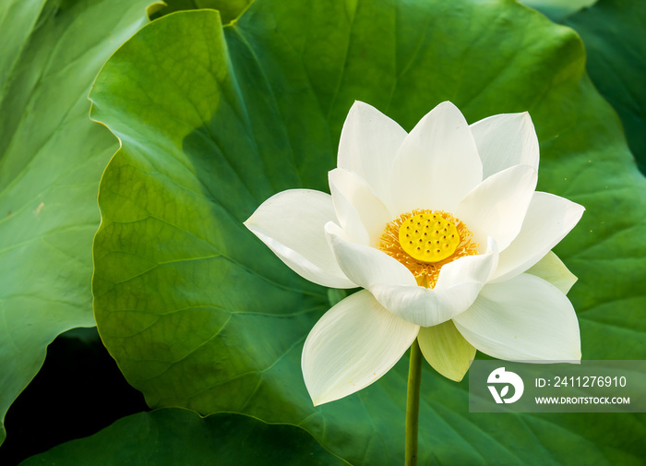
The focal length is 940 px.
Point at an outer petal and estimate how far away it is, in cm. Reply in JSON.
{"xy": [443, 292], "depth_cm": 42.6}
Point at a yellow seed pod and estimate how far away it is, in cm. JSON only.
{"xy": [428, 237], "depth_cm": 48.5}
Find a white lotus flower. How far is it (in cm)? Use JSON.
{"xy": [428, 248], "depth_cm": 48.4}
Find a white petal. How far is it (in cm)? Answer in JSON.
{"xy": [522, 321], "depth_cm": 45.7}
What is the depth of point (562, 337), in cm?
44.9
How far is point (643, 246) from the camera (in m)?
0.62
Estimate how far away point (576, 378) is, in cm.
60.2
